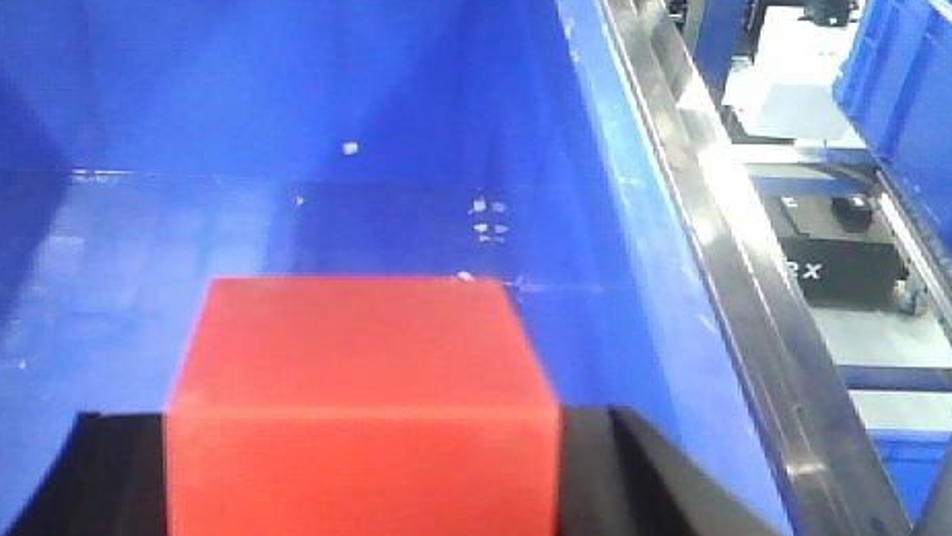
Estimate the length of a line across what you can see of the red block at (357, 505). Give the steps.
Actual size ≈ 3.2 cm
Edge pixels: (170, 505), (555, 505)
Size in pixels = 555 - 170 = 385 px
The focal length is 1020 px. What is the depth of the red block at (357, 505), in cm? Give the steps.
Depth = focal length * actual size / size in pixels = 1020 * 3.2 / 385 = 8.5 cm
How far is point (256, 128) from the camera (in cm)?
57.3
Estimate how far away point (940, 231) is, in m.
0.867
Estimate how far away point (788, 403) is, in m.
0.414
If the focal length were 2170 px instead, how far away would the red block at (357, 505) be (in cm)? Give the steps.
Depth = focal length * actual size / size in pixels = 2170 * 3.2 / 385 = 18.0 cm
